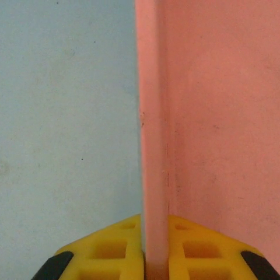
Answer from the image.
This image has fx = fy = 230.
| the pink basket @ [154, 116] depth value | 6.1 cm |
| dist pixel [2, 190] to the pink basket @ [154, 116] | 13.4 cm |
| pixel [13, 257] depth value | 15.1 cm |
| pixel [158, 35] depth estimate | 6.0 cm |
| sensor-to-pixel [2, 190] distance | 15.0 cm |
